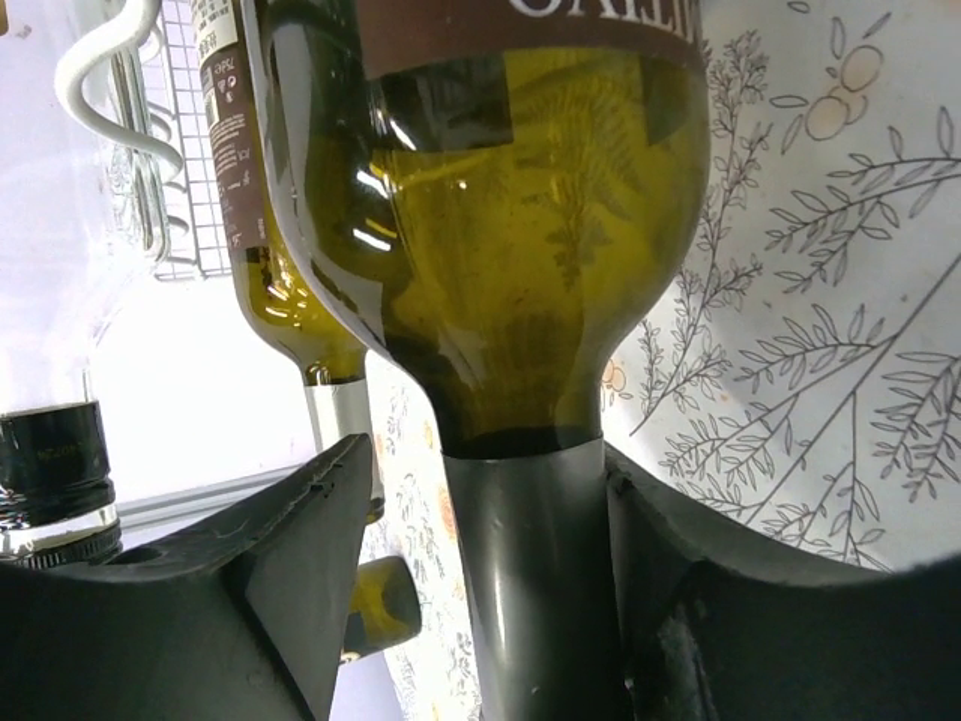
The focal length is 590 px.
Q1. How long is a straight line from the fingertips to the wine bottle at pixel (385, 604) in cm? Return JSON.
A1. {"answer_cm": 38.7}

